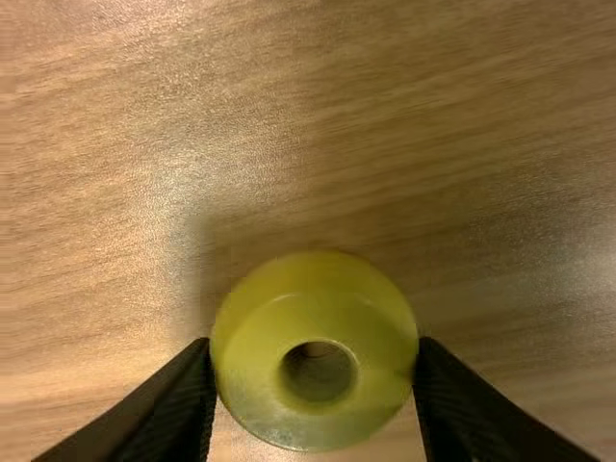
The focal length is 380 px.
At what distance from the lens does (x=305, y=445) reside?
0.084m

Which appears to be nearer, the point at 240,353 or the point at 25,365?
the point at 240,353

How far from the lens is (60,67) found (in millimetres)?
78

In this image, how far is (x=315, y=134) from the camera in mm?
85

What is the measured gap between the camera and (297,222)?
9.1cm

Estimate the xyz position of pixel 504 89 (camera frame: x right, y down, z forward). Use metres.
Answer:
(0.043, -0.031, 0.083)

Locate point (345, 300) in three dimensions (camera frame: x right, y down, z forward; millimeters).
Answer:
(7, 14, 75)

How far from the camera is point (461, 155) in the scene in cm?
8.7

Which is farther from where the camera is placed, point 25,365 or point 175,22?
point 25,365

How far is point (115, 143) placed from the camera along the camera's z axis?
0.084 metres

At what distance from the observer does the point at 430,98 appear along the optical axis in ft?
0.273

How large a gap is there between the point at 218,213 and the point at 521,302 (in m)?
0.082

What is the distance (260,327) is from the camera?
7.5cm

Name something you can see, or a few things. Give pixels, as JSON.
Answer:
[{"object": "yellow ring", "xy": [318, 419]}]

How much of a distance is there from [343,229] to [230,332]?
3.5 cm

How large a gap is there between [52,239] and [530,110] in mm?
116

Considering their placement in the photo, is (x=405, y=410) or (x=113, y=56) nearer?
(x=113, y=56)

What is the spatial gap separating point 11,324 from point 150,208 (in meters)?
0.050
